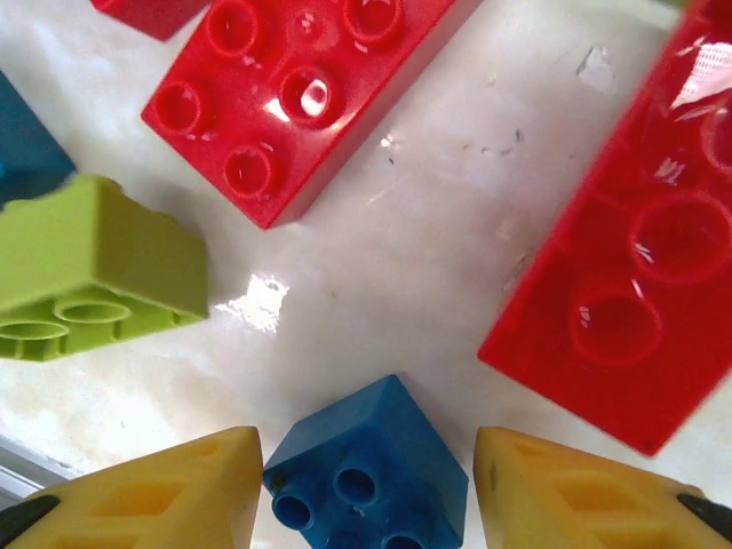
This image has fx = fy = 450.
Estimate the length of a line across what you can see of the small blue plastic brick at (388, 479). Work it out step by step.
True size: about 3.7 cm
Edge pixels: (293, 529), (447, 449)
Apparent size = sqrt((447 - 293)^2 + (529 - 449)^2) = 174 px
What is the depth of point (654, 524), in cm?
5.7
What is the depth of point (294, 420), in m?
0.112
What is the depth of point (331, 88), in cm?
7.2
